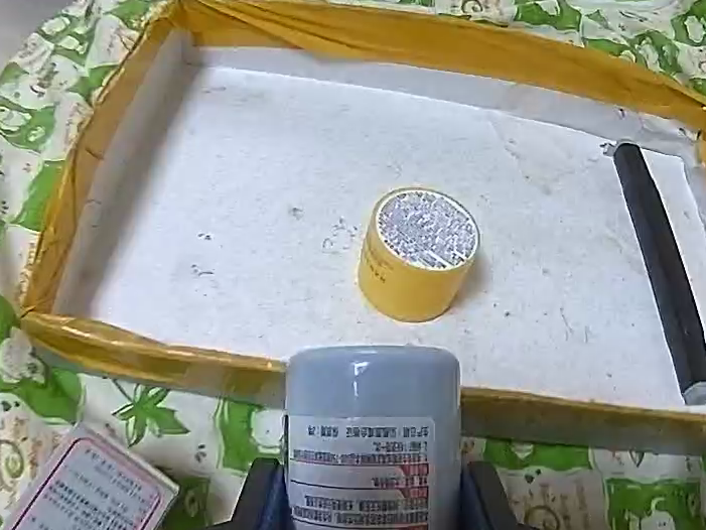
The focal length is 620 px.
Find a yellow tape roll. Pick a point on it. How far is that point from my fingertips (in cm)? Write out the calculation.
Where the fingertips would meet: at (369, 475), depth ~ 13.1 cm
Yellow tape roll: at (420, 244), depth ~ 21.5 cm
Forward = object depth - fingertip depth = 21.5 - 13.1 = 8.4 cm
Right of the fingertips ~ 1.8 cm
Down from the fingertips ~ -5.9 cm
Total distance = sqrt(forward**2 + right**2 + down**2) = sqrt(8.4**2 + 1.8**2 + (-5.9)**2) = 10.4 cm
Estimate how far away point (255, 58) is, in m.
0.297
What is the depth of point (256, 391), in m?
0.194
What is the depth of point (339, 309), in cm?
23.4
